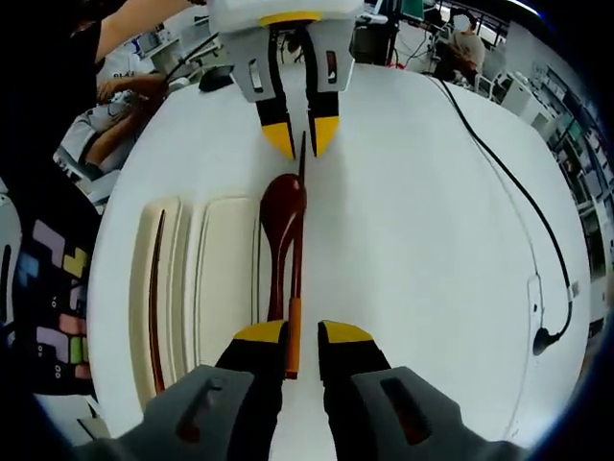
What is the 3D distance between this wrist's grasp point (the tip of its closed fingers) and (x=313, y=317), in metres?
0.01

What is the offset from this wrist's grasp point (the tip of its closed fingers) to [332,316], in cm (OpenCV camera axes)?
(0.8, 0.7, 0.6)

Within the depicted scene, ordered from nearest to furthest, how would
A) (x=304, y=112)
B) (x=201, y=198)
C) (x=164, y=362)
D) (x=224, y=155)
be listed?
(x=164, y=362) → (x=201, y=198) → (x=224, y=155) → (x=304, y=112)

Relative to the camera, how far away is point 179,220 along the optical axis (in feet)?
0.51

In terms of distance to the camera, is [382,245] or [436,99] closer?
[382,245]

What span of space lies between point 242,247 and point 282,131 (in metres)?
0.10

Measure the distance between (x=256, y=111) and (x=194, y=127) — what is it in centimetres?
9.7

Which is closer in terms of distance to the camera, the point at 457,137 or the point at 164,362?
the point at 164,362

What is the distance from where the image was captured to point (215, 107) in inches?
9.88

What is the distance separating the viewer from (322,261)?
151 millimetres

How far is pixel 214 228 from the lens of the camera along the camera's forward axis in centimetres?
16.6

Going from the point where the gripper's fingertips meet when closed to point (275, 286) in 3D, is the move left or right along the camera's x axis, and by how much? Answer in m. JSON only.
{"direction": "left", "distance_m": 0.033}

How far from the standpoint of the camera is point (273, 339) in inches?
3.36

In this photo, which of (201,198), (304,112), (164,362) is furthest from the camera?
(304,112)

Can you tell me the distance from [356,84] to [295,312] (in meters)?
0.33

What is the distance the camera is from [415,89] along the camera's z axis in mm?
257

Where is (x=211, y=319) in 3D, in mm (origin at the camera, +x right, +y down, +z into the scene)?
(-74, 71, 136)

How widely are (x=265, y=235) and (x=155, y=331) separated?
0.457 ft

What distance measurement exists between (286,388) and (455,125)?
38.7cm

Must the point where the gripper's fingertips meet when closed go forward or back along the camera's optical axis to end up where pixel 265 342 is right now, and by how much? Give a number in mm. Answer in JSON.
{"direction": "back", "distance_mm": 47}

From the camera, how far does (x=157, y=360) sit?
0.381 feet

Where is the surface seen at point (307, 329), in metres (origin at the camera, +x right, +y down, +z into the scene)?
(0.002, 0.072, 0.131)

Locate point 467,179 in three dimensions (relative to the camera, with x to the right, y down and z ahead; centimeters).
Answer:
(19.3, -6.0, 17.6)

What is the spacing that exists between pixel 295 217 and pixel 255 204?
0.04 metres

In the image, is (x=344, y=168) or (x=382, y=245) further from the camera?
(x=344, y=168)

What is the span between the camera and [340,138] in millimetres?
202

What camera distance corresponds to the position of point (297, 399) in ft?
0.36
